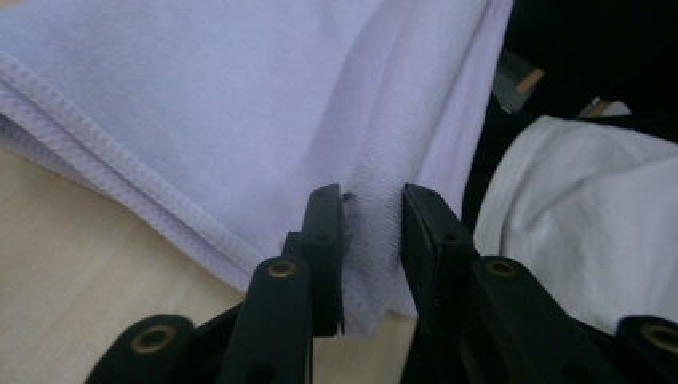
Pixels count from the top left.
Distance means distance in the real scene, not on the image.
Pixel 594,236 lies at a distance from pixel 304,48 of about 198 mm.
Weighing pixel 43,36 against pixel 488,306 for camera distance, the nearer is pixel 488,306.
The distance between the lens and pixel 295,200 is 124 mm.
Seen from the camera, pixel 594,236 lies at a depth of 205 mm.
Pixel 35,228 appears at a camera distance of 111 mm.
